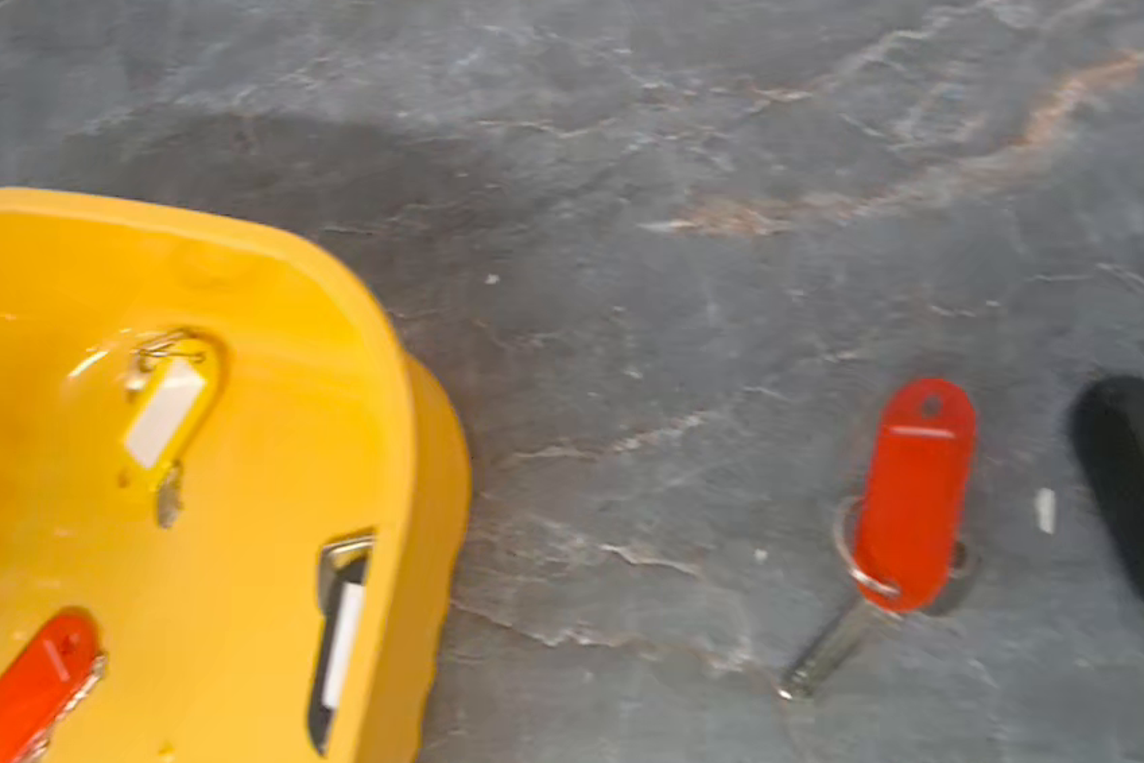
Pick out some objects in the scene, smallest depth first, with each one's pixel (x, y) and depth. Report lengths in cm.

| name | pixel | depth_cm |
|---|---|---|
| key with red tag | [903, 553] | 19.4 |
| key with black tag | [342, 564] | 23.9 |
| key with yellow tag | [174, 378] | 26.3 |

